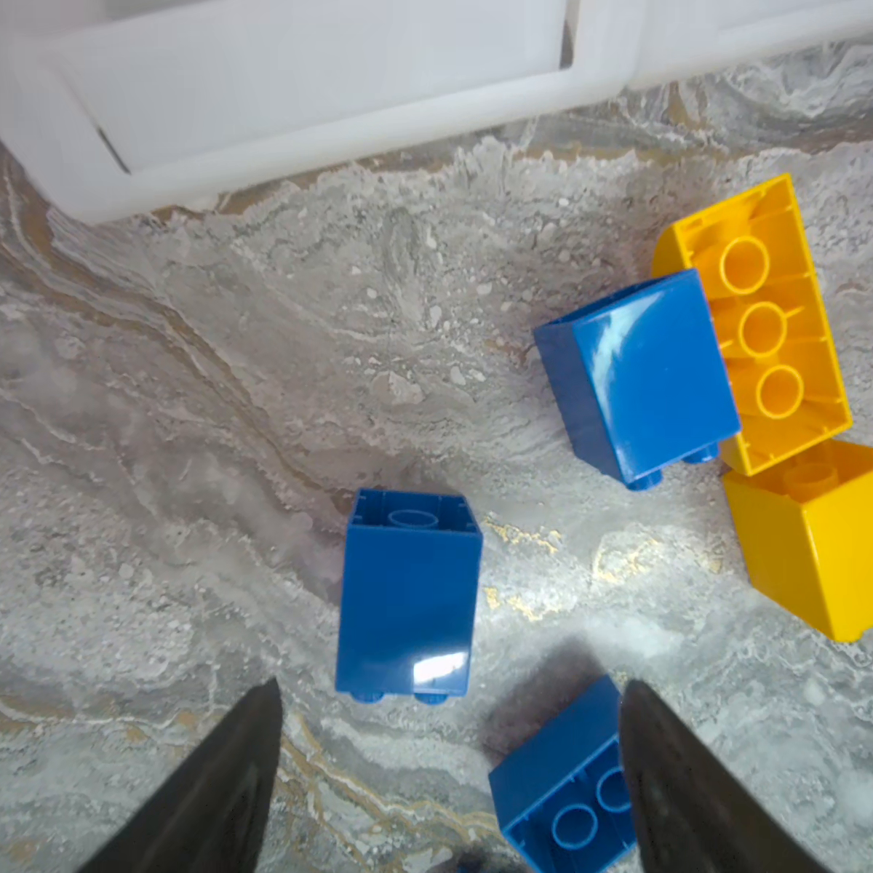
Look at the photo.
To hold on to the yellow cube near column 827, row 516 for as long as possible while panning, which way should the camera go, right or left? Right.
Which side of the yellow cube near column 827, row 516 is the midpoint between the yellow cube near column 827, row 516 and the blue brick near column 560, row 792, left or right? Left.
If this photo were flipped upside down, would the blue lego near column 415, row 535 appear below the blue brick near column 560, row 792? Yes.
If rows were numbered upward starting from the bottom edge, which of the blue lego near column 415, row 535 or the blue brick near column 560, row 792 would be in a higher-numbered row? The blue lego.
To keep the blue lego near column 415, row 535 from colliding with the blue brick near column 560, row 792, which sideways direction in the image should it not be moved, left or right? Right.
